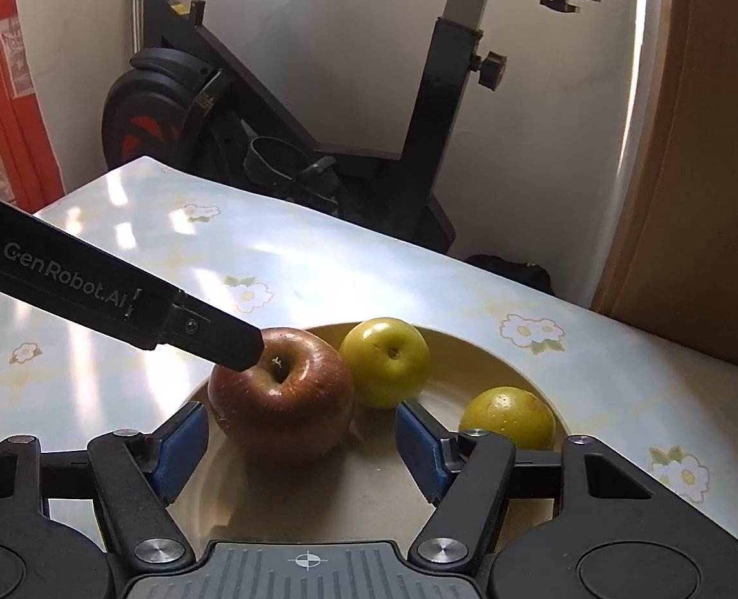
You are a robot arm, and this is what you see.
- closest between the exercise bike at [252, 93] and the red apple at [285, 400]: the red apple
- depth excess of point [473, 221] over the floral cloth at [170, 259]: 69 cm
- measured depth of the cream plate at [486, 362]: 26 cm
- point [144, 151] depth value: 97 cm
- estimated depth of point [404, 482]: 22 cm
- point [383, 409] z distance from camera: 25 cm
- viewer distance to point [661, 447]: 24 cm
